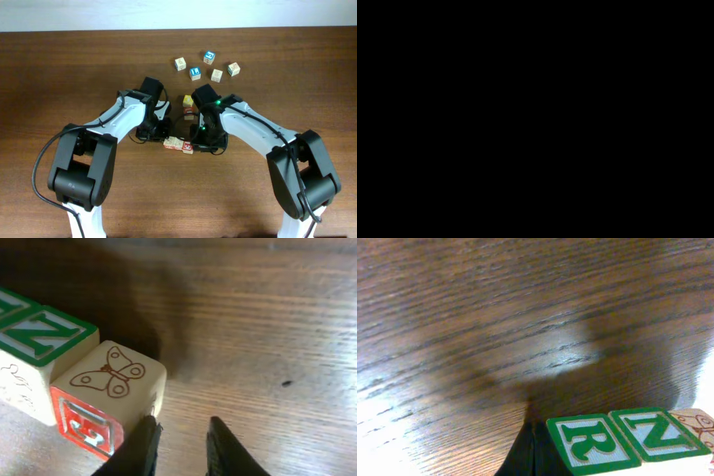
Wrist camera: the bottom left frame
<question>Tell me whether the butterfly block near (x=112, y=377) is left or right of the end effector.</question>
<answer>Hmm, left.</answer>
